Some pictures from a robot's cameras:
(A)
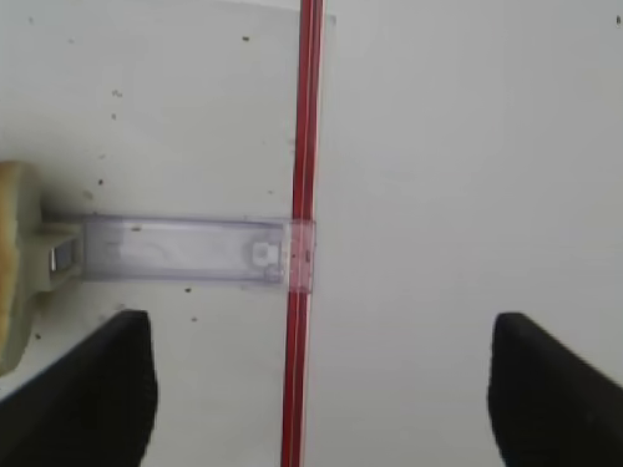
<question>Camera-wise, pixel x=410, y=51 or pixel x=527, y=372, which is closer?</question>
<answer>Pixel x=527, y=372.</answer>
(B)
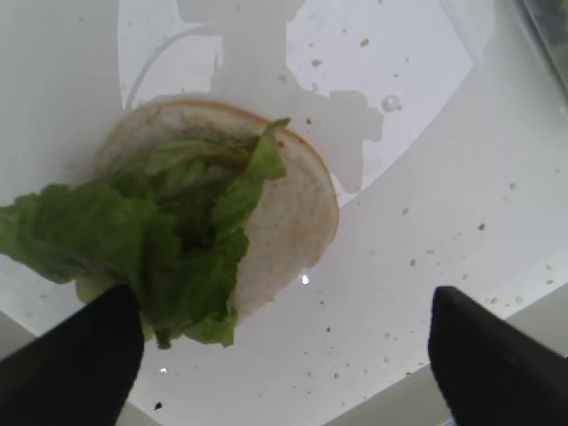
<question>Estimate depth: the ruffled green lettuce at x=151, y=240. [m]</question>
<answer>0.111 metres.</answer>
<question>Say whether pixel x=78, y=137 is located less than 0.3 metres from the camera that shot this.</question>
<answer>Yes.</answer>
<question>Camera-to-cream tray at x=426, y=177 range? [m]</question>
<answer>0.167 metres.</answer>
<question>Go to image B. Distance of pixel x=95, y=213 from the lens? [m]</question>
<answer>0.106 metres.</answer>
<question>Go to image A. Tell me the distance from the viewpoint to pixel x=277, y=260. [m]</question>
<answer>0.316 metres.</answer>
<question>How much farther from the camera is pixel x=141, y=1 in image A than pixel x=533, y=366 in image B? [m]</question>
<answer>0.209 metres.</answer>
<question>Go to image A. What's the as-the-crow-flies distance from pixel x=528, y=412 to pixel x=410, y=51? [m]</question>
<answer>0.230 metres.</answer>
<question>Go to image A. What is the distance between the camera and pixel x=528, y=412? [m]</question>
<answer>0.101 metres.</answer>
